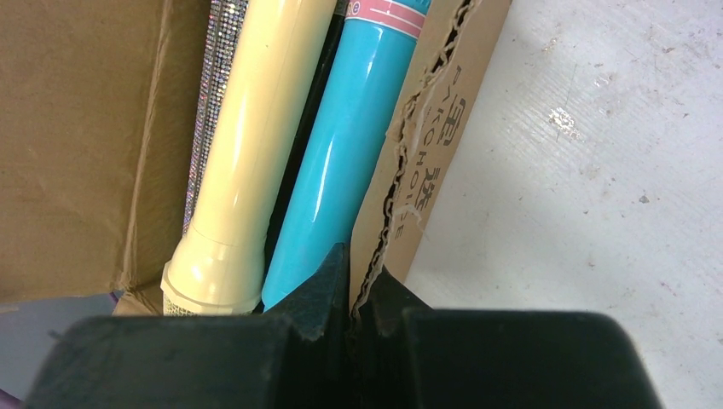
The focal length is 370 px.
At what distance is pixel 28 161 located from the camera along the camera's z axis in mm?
160

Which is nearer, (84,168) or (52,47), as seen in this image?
(52,47)

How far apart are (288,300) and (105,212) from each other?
15.2 cm

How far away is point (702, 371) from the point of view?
22.1 cm

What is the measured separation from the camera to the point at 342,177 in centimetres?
14.7

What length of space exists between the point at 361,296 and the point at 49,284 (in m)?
0.18

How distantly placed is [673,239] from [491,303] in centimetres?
11.5

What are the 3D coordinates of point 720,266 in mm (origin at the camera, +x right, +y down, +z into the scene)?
(209, 36, 211)

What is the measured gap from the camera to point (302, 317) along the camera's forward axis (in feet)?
0.25

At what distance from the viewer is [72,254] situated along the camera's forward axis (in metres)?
0.18

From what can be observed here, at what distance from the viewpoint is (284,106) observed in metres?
0.15

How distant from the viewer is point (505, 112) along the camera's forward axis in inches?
9.58

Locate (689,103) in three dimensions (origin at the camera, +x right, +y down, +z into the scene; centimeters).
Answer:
(18.7, -5.7, 20.7)

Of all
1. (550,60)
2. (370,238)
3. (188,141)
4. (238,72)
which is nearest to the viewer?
(370,238)

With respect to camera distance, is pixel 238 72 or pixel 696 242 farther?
pixel 696 242

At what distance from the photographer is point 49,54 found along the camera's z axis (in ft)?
0.50

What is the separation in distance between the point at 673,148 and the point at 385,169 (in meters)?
0.20
